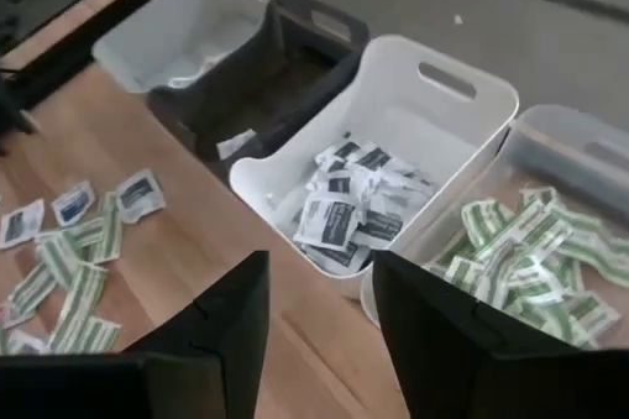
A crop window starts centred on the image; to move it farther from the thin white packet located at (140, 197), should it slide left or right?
right
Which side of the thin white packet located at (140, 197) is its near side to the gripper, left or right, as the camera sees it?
right
